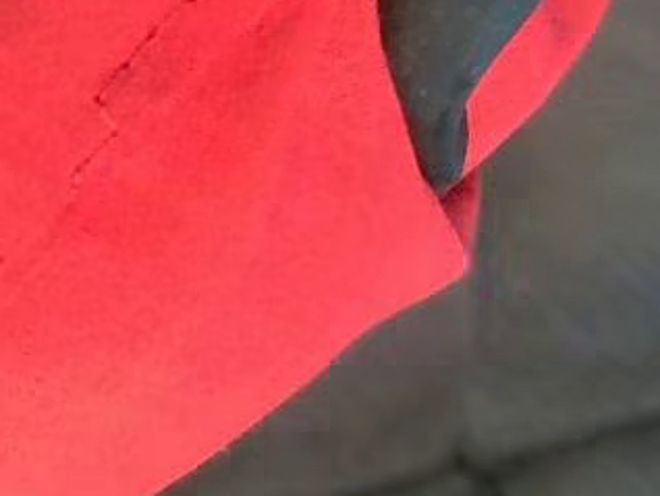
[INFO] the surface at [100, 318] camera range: 6.4 cm
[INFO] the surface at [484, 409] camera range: 76.5 cm
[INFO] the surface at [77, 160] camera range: 5.8 cm
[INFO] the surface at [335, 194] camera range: 7.2 cm
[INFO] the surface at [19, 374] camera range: 6.4 cm
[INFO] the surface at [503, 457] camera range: 84.9 cm
